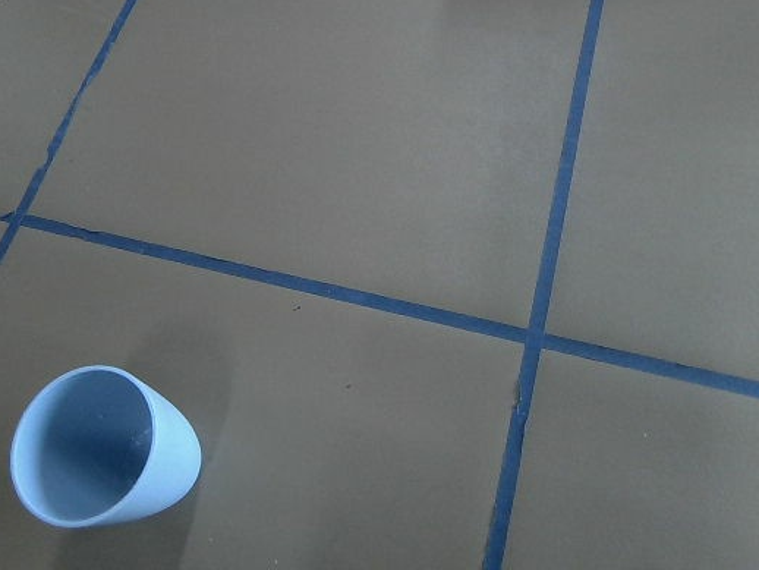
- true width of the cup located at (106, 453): 10.0 centimeters
